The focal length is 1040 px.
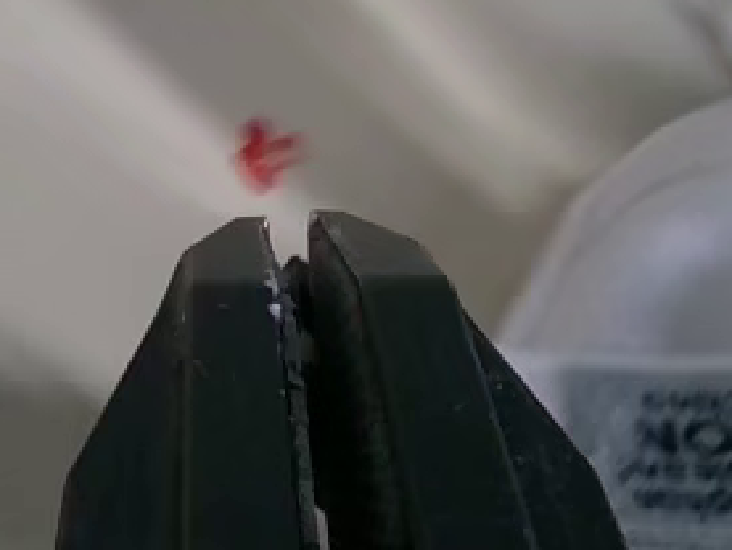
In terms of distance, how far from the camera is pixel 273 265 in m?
0.083

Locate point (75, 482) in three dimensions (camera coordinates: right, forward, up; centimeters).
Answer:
(-1.8, 6.5, -1.3)

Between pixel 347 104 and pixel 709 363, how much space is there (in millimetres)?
104

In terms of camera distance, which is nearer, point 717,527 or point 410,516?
point 410,516

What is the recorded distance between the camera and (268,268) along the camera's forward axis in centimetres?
8.2

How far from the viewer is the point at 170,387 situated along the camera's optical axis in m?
0.070

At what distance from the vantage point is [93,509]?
63mm

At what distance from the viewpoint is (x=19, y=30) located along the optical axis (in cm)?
15.4

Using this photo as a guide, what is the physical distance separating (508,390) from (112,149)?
0.312 ft

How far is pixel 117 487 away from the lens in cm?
6.4

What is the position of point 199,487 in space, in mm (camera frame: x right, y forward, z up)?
(-10, 62, -13)

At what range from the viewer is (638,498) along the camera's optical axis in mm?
94

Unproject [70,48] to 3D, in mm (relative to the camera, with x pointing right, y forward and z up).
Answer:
(-46, 158, 35)

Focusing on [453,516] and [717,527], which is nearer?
[453,516]

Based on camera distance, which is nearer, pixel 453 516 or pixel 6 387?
pixel 453 516

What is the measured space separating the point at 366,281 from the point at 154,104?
94 millimetres

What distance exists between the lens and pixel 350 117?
18.5cm

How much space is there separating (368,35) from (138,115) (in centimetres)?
5.9

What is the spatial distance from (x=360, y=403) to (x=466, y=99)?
141mm

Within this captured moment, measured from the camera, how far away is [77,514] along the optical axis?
0.063 m
